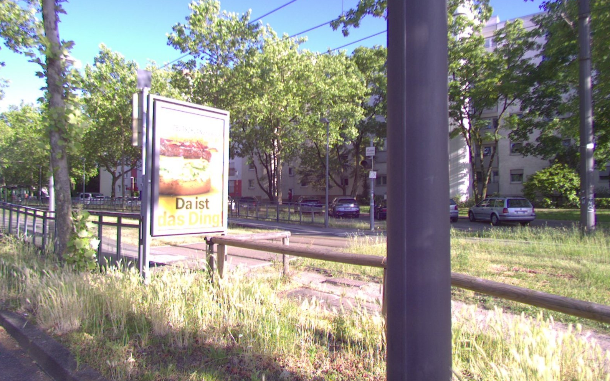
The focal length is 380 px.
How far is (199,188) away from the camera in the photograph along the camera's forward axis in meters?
5.78

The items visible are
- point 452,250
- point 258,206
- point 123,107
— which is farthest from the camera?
point 123,107

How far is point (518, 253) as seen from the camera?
31.2ft

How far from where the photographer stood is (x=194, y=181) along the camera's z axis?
18.7ft

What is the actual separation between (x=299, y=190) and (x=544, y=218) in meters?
32.9

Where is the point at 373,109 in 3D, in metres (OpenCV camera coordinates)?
(6.53, -7.55, 37.27)

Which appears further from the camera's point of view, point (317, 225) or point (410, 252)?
point (317, 225)

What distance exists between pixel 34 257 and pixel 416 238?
9.84m

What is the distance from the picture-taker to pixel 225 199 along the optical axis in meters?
6.14

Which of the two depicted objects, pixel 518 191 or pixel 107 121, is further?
pixel 518 191

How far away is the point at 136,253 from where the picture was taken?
8.82 m

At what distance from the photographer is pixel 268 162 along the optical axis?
152 ft

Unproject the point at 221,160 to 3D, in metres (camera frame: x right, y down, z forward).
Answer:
(-1.36, -0.48, 6.11)

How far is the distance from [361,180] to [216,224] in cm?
4026

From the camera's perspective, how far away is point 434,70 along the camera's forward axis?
6.45ft

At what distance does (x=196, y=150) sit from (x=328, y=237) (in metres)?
8.31

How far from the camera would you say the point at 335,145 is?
38.9m

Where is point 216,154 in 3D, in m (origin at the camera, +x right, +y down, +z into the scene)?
(-1.43, -0.56, 6.06)

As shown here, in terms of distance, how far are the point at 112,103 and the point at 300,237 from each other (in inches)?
868

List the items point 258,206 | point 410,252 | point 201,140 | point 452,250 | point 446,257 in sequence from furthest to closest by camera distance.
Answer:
point 258,206 > point 452,250 > point 410,252 > point 446,257 > point 201,140

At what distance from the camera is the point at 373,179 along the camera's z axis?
47.4 metres

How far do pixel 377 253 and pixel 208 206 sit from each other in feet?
15.2

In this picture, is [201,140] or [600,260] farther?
[600,260]
